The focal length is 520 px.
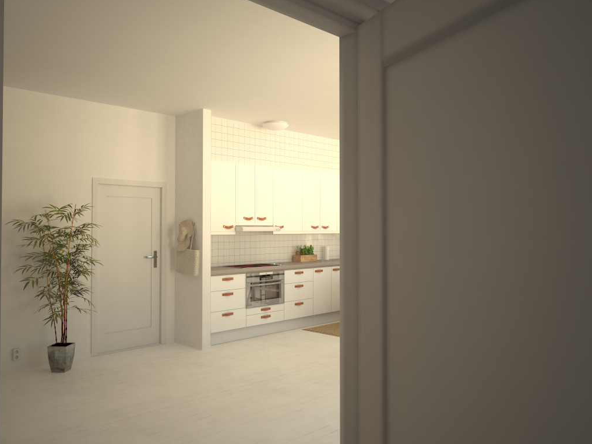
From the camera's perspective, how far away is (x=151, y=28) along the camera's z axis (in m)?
3.71

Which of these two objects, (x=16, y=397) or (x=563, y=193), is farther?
(x=16, y=397)

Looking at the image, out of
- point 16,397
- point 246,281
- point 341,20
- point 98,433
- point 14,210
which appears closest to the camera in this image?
point 341,20

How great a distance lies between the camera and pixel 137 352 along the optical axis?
608 cm

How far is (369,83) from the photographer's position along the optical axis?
1.25m

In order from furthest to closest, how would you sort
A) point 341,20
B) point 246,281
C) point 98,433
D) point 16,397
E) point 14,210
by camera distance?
point 246,281
point 14,210
point 16,397
point 98,433
point 341,20

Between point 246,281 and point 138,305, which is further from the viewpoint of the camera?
point 246,281

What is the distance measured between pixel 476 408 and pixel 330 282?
276 inches

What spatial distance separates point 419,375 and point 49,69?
4.71 m

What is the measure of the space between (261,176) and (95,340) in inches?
118

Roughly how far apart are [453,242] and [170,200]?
5.93 meters

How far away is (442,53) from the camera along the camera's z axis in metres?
1.02

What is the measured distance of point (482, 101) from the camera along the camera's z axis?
92 cm

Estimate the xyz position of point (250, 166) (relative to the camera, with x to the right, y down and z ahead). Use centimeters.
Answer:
(-63, -76, 710)

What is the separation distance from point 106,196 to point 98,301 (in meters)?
1.22

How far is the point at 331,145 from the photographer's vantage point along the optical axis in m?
8.32

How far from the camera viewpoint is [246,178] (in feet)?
23.1

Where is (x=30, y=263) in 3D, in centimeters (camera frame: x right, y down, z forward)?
(-278, 43, 540)

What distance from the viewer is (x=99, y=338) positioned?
595cm

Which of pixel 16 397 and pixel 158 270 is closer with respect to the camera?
pixel 16 397

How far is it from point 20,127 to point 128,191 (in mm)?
1358

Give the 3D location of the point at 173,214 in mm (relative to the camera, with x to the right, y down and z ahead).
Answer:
(-1572, -101, 6620)

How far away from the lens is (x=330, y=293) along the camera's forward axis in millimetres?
7929
